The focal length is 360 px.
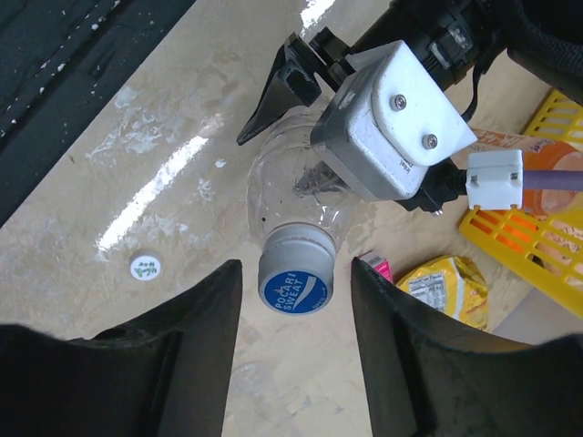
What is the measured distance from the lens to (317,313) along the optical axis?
19.13 inches

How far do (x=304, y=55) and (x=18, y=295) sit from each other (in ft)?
1.119

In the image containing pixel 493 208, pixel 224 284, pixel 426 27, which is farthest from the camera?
pixel 426 27

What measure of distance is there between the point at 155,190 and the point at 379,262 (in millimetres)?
274

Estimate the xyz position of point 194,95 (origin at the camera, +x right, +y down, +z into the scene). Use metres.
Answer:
(-0.095, -0.118, 0.326)

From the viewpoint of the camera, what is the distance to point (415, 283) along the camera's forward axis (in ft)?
1.622

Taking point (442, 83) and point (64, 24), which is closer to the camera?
point (442, 83)

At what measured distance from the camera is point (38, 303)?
0.345 metres

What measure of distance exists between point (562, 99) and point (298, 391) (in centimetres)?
53.7

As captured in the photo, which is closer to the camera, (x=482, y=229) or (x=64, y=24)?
(x=64, y=24)

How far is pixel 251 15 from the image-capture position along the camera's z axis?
31.9 centimetres

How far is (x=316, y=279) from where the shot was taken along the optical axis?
0.451 feet

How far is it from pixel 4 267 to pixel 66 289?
5.3 cm

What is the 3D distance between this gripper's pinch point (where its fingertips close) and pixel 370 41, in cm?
13.1

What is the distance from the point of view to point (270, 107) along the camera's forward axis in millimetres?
221

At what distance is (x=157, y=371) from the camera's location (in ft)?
0.198

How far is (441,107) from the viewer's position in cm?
13.4

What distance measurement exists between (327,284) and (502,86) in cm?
44.6

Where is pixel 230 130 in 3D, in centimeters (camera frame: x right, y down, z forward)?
(-6.6, -9.1, 35.1)

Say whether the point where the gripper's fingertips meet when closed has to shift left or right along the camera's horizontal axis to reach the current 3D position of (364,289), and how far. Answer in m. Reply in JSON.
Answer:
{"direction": "right", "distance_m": 0.022}

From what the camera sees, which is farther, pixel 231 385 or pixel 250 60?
pixel 231 385

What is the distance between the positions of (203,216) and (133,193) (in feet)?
0.231

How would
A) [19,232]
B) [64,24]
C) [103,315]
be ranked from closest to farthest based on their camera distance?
1. [64,24]
2. [19,232]
3. [103,315]

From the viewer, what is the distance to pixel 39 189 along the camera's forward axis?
1.014 ft

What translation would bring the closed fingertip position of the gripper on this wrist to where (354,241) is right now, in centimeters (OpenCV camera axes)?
(7.3, 0.5, 31.1)

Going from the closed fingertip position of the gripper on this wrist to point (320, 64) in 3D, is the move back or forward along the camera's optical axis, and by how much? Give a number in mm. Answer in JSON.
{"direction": "forward", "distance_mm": 56}

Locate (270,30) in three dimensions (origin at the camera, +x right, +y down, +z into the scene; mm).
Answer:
(-27, -179, 329)
